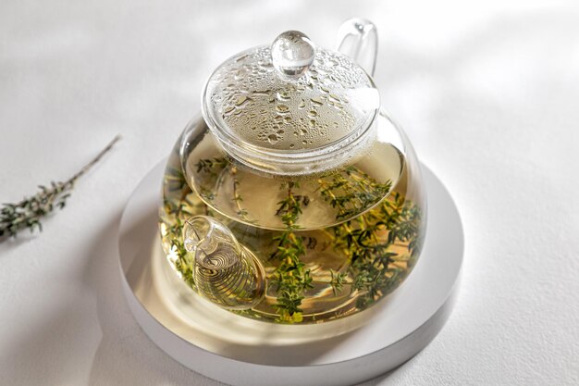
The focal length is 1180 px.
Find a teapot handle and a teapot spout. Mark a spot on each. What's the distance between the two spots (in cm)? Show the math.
Teapot handle: at (359, 43), depth ≈ 62.2 cm
Teapot spout: at (223, 265), depth ≈ 53.9 cm
Gap in the image plane ≈ 13.1 cm
Depth gap = 62.2 - 53.9 = 8.3 cm
Straight-line distance = sqrt(gap in the image plane^2 + depth gap^2) = sqrt(13.1^2 + 8.3^2) = 15.5 cm
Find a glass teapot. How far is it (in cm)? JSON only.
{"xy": [295, 185], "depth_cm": 55.9}
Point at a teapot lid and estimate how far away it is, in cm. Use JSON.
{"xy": [289, 97], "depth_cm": 56.0}
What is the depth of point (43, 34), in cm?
82.2
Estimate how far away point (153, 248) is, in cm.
63.0
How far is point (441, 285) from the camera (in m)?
0.61
